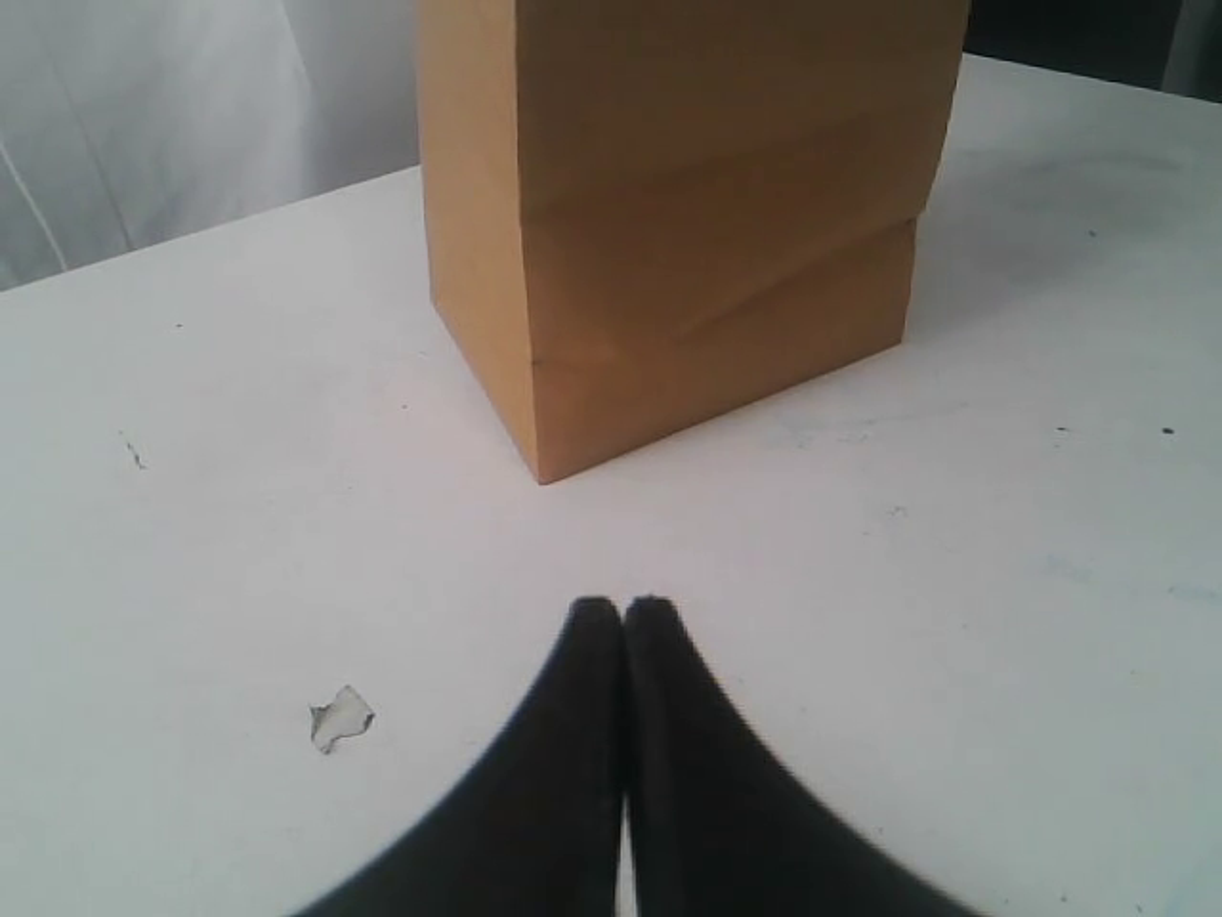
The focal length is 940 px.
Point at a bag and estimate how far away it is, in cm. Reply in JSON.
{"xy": [688, 209], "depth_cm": 35.7}
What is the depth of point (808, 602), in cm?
34.9
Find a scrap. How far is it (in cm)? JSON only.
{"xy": [342, 719], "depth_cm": 32.5}
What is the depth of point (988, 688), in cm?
30.9
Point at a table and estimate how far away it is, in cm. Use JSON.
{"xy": [993, 574], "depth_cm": 35.2}
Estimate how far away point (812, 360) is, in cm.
46.7
